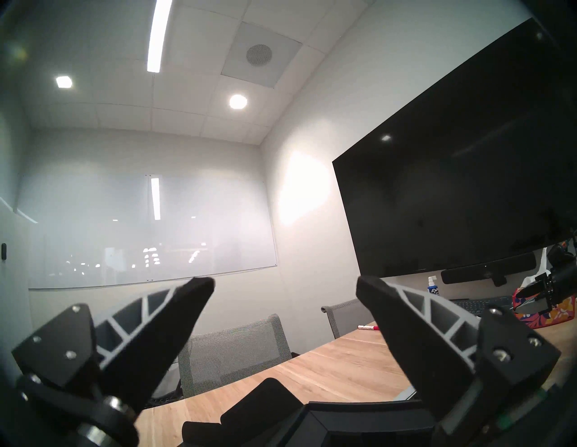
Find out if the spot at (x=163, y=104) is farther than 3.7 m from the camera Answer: No.
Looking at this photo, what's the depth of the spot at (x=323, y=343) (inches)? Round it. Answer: Estimated at 85 in.
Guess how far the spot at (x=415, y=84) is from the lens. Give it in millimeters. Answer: I'd estimate 1249 mm.
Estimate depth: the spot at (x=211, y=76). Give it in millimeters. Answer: It's about 1991 mm away.
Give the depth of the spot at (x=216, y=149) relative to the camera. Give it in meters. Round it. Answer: Maybe 2.92 m.
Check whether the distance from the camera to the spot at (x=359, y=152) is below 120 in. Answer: Yes.
